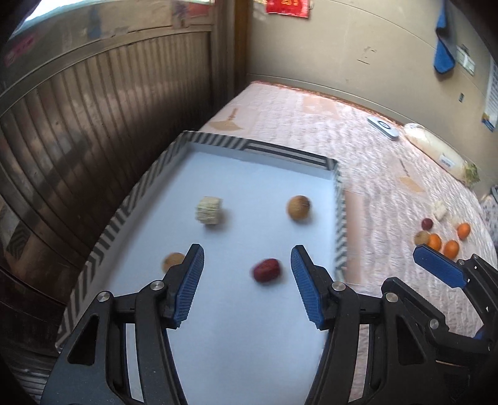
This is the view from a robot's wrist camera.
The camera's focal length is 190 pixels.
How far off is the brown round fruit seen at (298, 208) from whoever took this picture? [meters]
0.192 meters.
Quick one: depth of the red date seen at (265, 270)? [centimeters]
15.6 centimeters.
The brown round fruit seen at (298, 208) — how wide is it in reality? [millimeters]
25 millimeters.
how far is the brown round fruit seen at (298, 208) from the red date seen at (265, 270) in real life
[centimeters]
7.3 centimeters.
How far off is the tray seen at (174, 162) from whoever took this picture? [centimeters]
25.0 centimeters.
